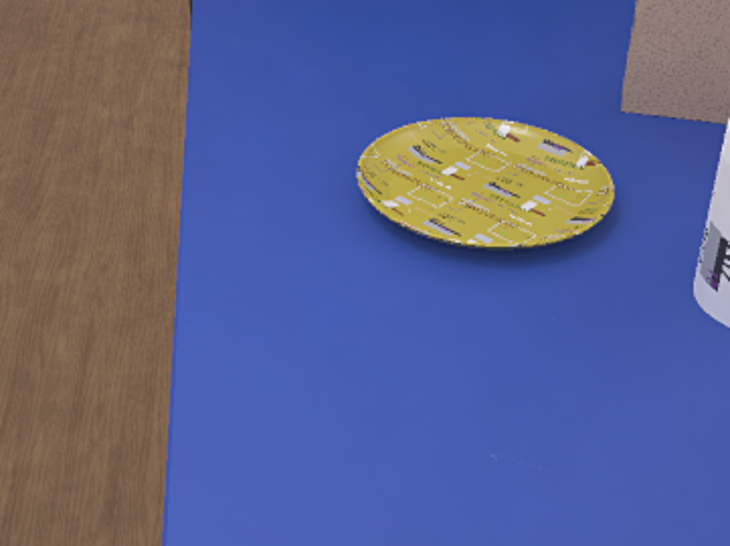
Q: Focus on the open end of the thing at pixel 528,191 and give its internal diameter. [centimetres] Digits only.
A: 13.9
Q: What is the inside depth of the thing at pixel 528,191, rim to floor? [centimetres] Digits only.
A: 1.1
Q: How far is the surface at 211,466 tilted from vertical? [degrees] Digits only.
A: 90
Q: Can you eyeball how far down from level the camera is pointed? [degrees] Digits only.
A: 35
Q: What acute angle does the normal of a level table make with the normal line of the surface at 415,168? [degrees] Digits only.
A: 1
